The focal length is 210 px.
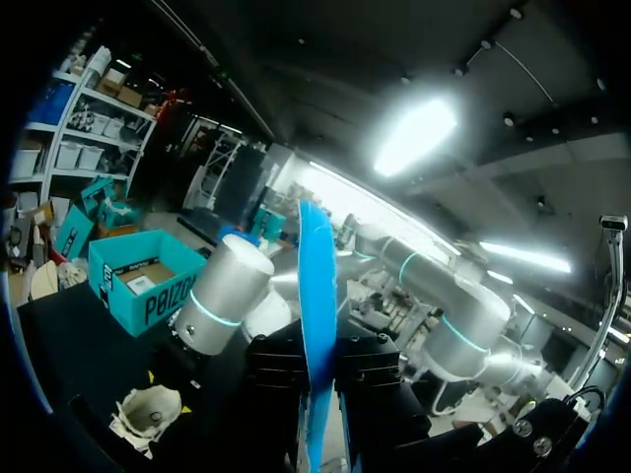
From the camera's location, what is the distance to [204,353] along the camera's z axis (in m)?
0.26

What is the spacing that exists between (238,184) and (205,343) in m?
1.77

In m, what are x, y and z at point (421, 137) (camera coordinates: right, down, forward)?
(1.302, -1.380, 2.245)

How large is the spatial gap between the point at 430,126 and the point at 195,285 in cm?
266.7

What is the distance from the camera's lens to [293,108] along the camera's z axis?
410.2 centimetres

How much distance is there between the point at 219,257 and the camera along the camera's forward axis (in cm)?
27.4

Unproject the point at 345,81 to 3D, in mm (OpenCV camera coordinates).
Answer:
(350, -2374, 2366)

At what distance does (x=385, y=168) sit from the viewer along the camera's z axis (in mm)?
3788

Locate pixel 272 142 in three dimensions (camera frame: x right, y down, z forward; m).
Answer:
(-1.535, -3.154, 5.862)

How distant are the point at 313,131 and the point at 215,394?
18.375ft

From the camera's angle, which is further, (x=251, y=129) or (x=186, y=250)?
(x=251, y=129)

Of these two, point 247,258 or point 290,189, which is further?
point 290,189

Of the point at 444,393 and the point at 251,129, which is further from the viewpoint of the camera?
the point at 251,129

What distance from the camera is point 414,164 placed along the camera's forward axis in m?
3.76

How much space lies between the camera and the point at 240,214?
1776 mm

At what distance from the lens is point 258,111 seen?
4223mm

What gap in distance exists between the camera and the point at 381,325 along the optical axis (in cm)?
301.1

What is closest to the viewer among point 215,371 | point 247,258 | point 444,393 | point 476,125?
point 247,258

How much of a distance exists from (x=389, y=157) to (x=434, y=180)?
47.65 inches

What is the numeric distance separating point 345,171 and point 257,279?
18.540 ft

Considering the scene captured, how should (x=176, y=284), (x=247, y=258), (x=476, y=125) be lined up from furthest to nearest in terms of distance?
1. (x=476, y=125)
2. (x=176, y=284)
3. (x=247, y=258)

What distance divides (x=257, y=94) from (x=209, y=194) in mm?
2448

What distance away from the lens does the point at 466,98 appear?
1477 mm
